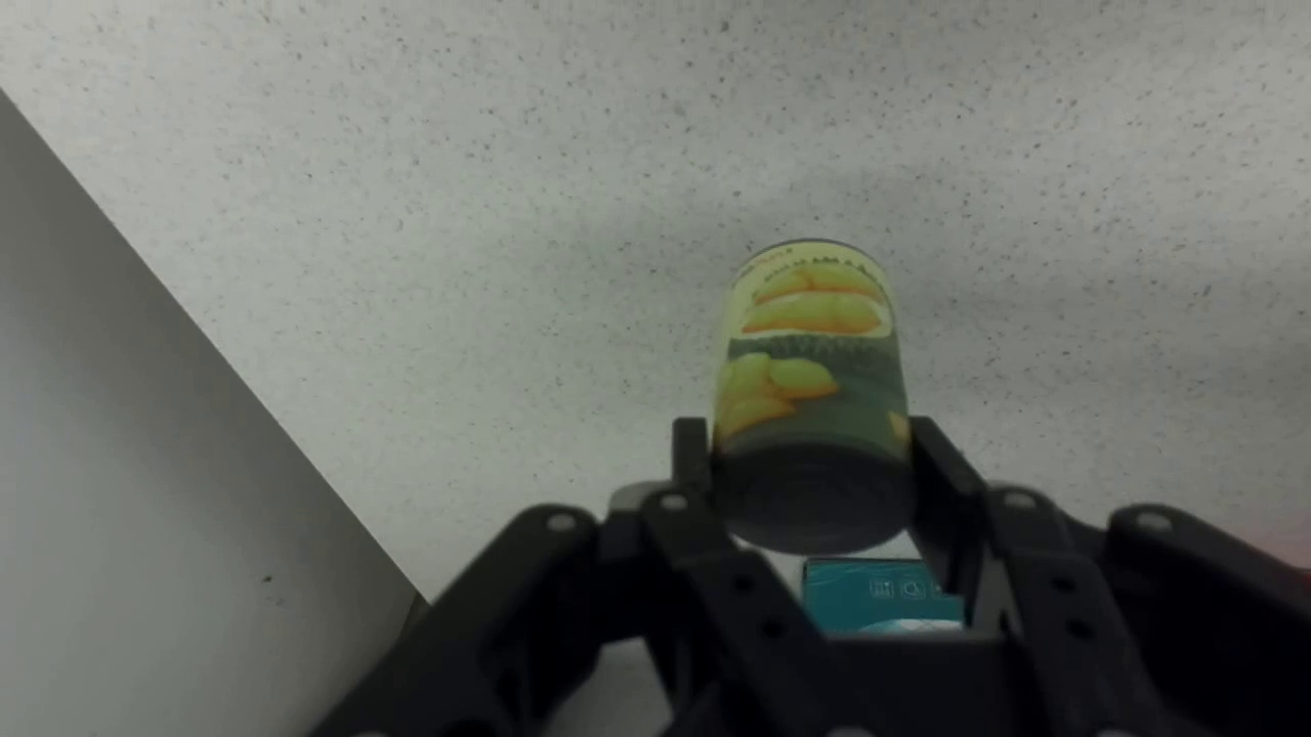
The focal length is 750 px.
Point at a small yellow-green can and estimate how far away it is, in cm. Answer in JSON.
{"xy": [812, 487], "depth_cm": 15.0}
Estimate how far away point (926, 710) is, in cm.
8.4
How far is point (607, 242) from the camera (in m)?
0.303
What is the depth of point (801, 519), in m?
0.156
